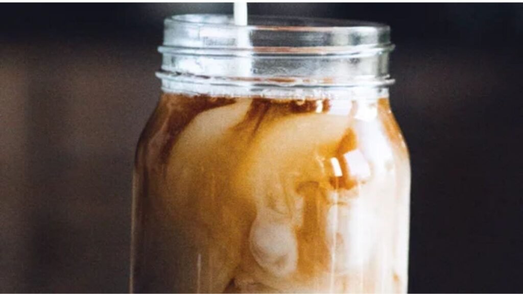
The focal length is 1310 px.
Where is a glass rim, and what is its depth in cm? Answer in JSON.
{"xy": [314, 21], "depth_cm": 42.7}
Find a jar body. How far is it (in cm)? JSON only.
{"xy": [270, 197], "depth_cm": 37.1}
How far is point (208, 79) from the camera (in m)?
0.385
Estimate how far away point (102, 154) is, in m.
0.494
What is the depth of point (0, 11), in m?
0.472
